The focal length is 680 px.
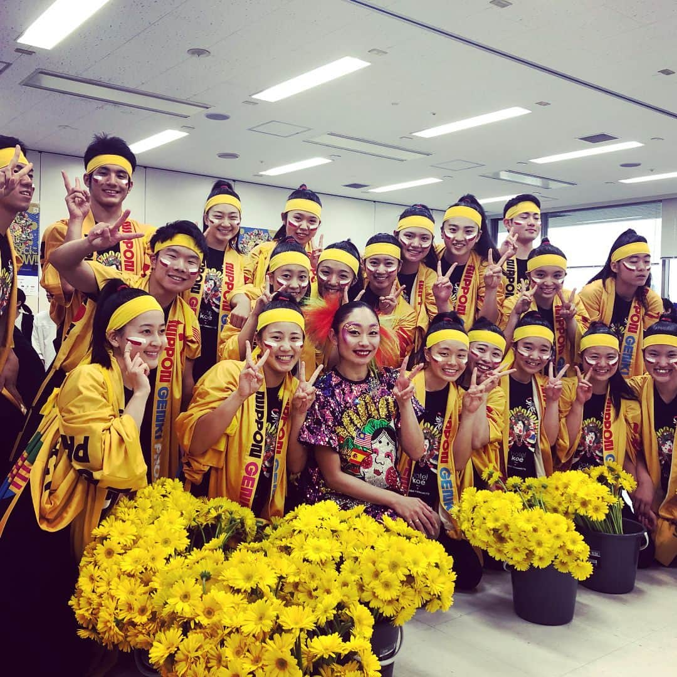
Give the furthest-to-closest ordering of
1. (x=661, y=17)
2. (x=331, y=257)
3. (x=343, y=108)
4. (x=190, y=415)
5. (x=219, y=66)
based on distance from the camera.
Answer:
(x=343, y=108), (x=219, y=66), (x=661, y=17), (x=331, y=257), (x=190, y=415)

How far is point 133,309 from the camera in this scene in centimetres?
231

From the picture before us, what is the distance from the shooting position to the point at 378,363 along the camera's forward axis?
2945 mm

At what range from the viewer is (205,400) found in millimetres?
2602

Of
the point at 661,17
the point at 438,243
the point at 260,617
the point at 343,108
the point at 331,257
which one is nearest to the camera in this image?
the point at 260,617

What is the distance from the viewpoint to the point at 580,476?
291 centimetres

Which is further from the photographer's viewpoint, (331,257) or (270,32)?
(270,32)

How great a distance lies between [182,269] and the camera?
2699 mm

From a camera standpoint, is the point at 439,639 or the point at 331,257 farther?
the point at 331,257

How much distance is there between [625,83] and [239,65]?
3.59 meters

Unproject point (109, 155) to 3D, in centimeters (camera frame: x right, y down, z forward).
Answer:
(-100, -80, 296)

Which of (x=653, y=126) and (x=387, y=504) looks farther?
(x=653, y=126)

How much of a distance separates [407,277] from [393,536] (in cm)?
197

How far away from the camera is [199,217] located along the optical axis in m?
11.2

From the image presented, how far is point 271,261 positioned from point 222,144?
633cm

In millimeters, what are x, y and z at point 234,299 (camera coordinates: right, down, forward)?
(-491, -182, 3213)

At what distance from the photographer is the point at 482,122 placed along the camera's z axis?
25.3 ft

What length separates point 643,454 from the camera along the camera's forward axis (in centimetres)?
366

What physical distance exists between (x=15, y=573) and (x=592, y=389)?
2.87 meters

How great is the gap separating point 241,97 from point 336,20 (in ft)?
6.98

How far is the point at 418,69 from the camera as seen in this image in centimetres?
604

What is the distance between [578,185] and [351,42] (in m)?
6.95

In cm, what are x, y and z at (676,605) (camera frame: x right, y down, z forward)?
(149, 118, 300)
